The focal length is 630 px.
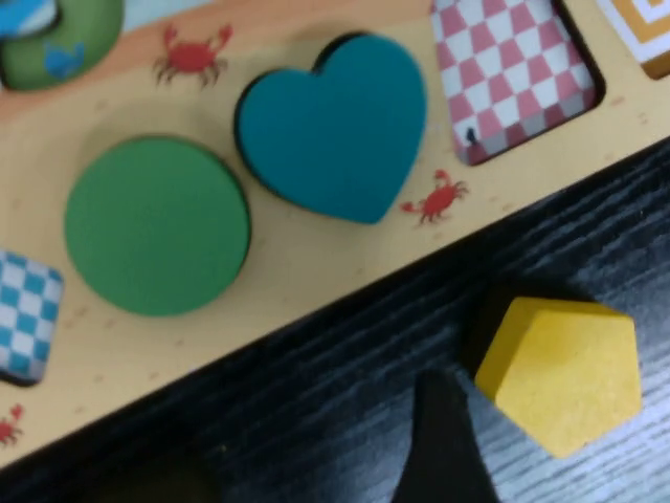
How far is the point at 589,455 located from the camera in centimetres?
16.5

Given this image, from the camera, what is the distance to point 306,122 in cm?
12.4

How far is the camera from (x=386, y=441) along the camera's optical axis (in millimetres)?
154

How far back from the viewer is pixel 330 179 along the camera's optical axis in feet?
0.415

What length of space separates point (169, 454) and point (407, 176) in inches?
3.26

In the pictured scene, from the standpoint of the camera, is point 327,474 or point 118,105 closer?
point 118,105

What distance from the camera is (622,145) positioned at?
0.143 meters

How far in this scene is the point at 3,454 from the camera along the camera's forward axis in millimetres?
135

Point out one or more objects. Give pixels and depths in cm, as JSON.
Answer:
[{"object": "green circle", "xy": [157, 225], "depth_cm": 12.3}, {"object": "teal heart", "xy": [335, 126], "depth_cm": 12.5}, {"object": "pentagon", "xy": [560, 372], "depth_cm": 14.4}]

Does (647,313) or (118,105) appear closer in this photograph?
(118,105)

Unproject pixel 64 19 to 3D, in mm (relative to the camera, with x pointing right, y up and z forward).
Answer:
(-49, 42, 114)

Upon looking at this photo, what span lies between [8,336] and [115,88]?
56mm

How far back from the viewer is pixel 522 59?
0.138m

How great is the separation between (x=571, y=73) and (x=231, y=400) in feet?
0.344

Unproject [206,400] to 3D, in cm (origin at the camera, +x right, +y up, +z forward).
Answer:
(-3.0, -3.3, 14.6)

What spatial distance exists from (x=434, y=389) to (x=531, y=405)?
2.05 inches

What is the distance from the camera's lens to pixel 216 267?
0.414 ft
